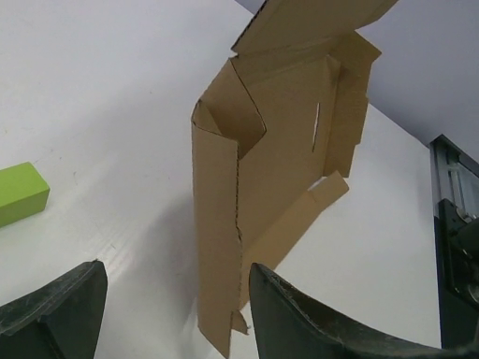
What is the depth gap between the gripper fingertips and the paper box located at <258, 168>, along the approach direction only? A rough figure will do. About 13 centimetres.
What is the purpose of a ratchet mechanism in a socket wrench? It allows the handle to swing back freely while turning the fastener in only one direction.
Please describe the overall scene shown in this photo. An open brown cardboard box with its flaps spread out rests on a pale surface, with a green block to its left. Two dark gripper fingers reach in from the bottom edge, and part of a dark mechanical object is visible at the right edge.
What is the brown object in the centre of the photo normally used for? It is normally used for packaging, storing or carrying items.
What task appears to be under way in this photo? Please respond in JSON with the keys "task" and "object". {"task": "apparently manipulating or folding a box", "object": "open cardboard box"}
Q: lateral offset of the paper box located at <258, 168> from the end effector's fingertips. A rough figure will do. Right 6 centimetres.
